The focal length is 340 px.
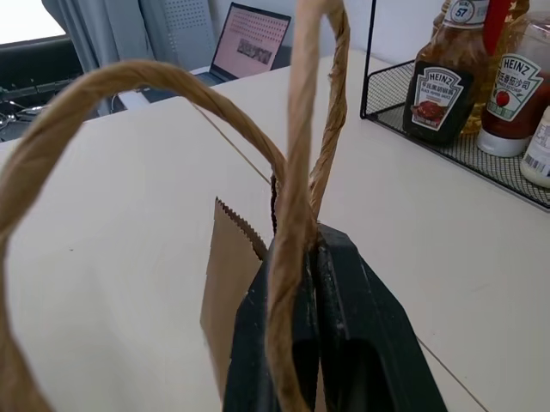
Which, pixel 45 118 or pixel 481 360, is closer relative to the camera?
pixel 45 118

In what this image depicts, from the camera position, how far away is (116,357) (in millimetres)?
238

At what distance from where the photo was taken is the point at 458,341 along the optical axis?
233 mm

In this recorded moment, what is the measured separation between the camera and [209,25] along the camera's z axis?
1253 mm

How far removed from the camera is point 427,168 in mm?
392

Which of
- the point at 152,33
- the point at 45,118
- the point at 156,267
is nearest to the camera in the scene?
the point at 45,118

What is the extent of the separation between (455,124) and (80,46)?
3.678 ft

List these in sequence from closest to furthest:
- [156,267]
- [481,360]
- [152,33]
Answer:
[481,360] < [156,267] < [152,33]

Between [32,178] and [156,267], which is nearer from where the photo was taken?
[32,178]

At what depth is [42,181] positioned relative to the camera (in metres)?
0.067

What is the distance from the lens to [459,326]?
24.1 cm

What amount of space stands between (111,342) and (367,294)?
0.243m

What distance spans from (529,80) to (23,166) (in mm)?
435

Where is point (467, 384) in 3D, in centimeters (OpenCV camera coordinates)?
(12.3, 11.4, 21.1)

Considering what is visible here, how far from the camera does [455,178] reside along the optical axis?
37.6 centimetres

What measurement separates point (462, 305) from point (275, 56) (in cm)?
74.5

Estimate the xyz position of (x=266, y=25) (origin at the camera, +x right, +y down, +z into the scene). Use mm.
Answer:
(-12, -455, 859)

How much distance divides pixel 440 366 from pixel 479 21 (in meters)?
0.341

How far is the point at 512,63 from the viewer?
353 millimetres

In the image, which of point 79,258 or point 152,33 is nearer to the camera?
point 79,258

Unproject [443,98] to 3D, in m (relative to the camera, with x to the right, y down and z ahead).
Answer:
(0.199, -0.122, 0.390)

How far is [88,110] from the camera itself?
0.216 ft

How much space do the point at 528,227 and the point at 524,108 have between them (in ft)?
0.436
